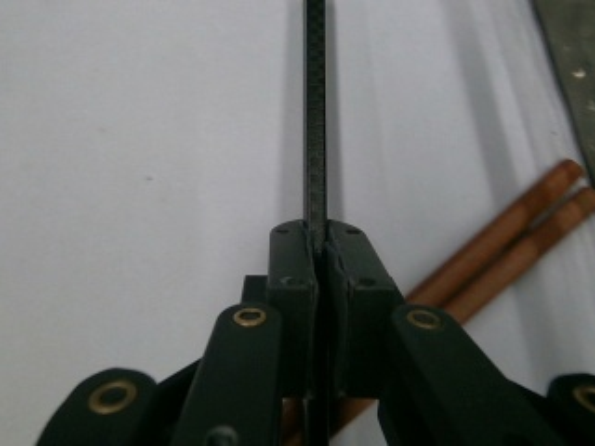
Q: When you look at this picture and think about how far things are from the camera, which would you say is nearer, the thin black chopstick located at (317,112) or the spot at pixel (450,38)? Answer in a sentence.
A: The closer one is the thin black chopstick located at (317,112).
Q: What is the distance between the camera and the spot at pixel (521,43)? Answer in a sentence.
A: It's about 5.4 inches away.
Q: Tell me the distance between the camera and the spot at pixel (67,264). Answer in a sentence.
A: I'd estimate 4.2 inches.
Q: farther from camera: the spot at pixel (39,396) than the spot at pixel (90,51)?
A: Nope.
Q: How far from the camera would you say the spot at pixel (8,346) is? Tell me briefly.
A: About 4.0 inches.
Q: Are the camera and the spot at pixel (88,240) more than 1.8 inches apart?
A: Yep.
